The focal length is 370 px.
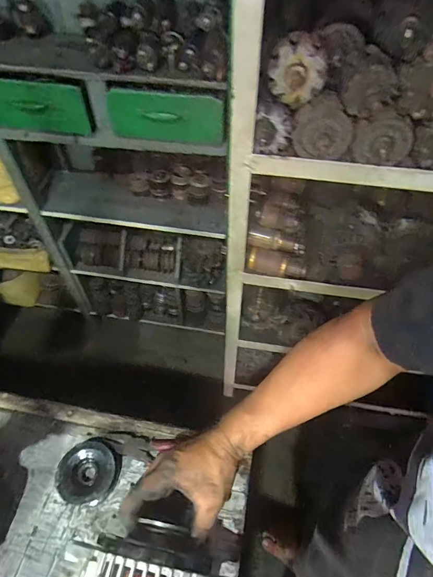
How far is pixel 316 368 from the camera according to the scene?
0.427 m

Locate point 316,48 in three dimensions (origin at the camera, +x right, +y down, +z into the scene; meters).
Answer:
(0.149, -0.357, 0.544)

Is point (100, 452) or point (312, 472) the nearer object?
point (100, 452)

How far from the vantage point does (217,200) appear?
1.155 meters

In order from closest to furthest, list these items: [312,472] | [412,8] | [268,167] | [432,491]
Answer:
[432,491] < [412,8] < [268,167] < [312,472]

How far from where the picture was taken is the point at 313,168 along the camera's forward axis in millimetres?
637

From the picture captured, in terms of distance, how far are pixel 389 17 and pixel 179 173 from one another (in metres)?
0.834

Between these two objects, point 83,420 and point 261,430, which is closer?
point 261,430

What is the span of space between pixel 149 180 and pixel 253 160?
63.7 centimetres

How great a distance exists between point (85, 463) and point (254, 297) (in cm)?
71.8

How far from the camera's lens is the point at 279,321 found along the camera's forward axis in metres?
1.113

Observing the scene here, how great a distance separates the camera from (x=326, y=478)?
1.297 metres

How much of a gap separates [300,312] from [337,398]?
0.707m

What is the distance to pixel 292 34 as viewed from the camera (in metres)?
0.538

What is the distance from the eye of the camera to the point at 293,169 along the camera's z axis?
25.49 inches

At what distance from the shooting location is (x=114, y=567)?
36.4 centimetres

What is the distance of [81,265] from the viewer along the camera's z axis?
140.6 centimetres

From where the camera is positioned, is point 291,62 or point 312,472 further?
point 312,472

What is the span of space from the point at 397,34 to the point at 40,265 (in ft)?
4.267

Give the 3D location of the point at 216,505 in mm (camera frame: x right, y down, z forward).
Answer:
(0, 255, 428)

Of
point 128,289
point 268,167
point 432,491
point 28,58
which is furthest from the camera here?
point 128,289

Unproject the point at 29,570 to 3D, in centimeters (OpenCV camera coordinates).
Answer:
(-24.2, 36.5, 47.3)

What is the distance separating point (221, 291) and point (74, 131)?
0.730 meters
